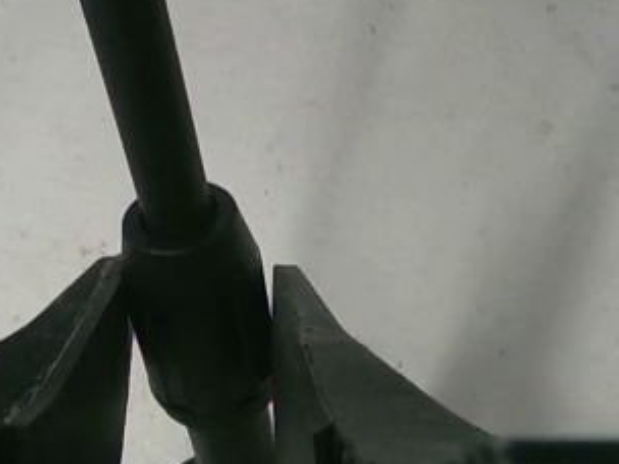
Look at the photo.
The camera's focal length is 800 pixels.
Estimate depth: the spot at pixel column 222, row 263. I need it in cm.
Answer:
12.6 centimeters
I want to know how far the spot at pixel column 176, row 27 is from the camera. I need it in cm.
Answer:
34.9 centimeters
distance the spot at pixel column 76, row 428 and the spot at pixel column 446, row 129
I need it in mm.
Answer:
212 millimeters
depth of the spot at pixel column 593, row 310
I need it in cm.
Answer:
24.8 centimeters
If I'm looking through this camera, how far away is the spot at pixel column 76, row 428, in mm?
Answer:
94 millimeters
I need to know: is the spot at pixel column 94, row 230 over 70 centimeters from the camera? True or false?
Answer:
False
